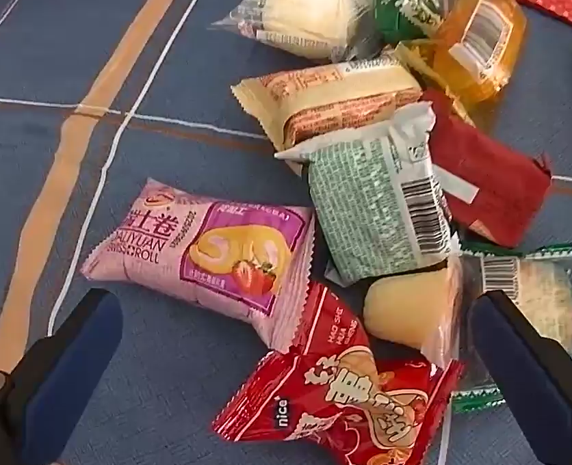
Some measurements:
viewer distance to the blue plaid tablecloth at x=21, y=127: 25.7cm
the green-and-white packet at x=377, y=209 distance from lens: 16.4cm
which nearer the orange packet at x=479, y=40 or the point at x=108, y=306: the point at x=108, y=306
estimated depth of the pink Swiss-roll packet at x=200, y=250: 16.6cm
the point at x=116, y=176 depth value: 23.0cm
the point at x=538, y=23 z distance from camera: 23.5cm
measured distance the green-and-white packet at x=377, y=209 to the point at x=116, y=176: 15.2cm
